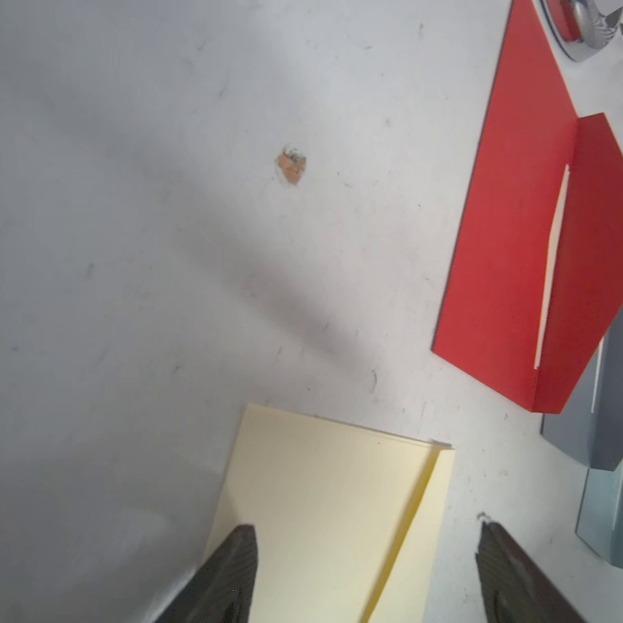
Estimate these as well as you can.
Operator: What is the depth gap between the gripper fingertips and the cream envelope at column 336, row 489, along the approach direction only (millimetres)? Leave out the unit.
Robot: 29
